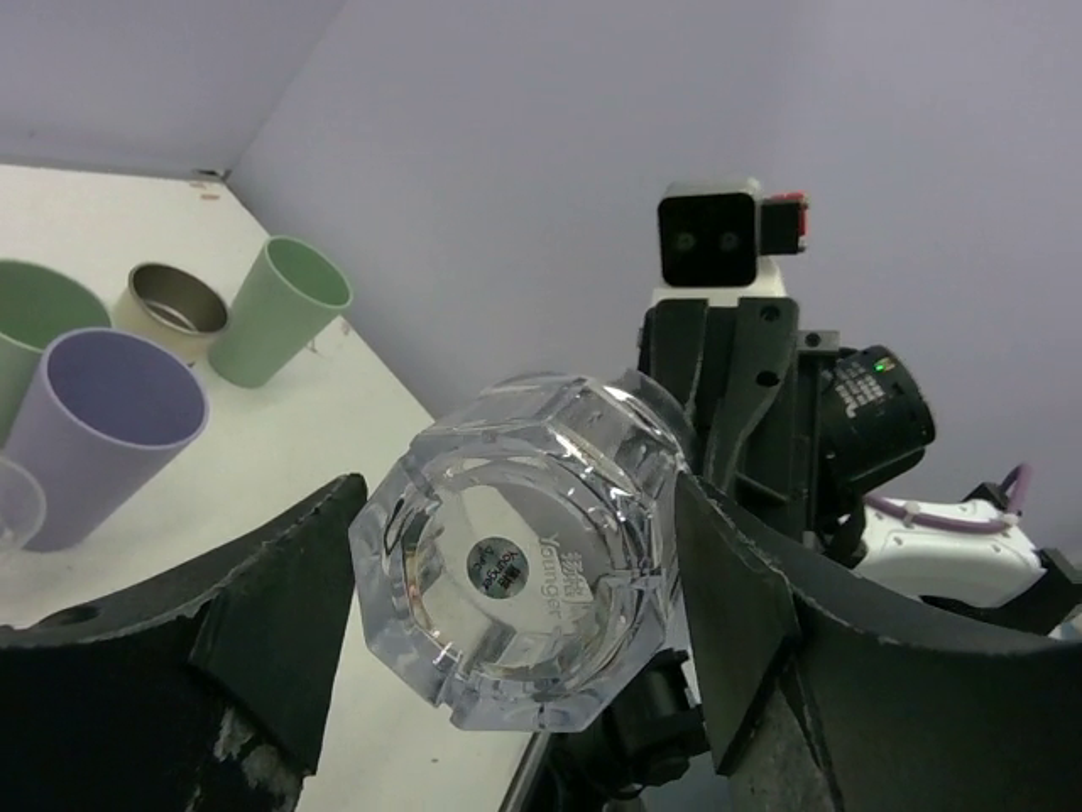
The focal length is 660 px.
Ranking the mint green cup at (295, 296) and the lavender cup at (110, 406) by distance from the camera, which comes out farther? Reply in plain English.

I'd go with the mint green cup.

Okay, and how long is the mint green cup at (295, 296)? Reply in plain English.

close to 143 millimetres

Judging by the image, how wide do you think the mint green cup at (295, 296) is? Reply in plain English.

Close to 72 millimetres.

